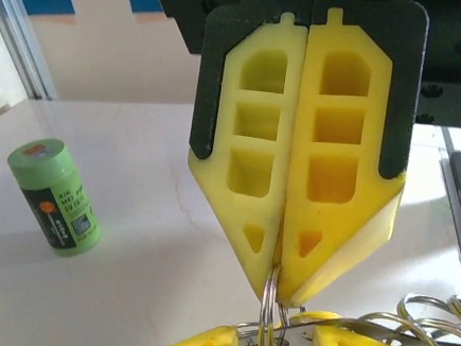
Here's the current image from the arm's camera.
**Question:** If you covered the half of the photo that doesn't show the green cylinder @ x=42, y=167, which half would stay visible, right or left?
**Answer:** Left.

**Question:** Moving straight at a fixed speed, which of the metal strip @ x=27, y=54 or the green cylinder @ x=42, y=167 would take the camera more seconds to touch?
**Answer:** The metal strip.

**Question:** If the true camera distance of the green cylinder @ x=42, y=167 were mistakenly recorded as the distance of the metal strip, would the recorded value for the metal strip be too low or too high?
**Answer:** Too low.

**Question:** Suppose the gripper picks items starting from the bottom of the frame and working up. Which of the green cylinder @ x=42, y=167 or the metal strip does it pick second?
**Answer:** The metal strip.

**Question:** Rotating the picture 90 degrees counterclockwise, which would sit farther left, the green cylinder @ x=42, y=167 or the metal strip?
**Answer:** The metal strip.

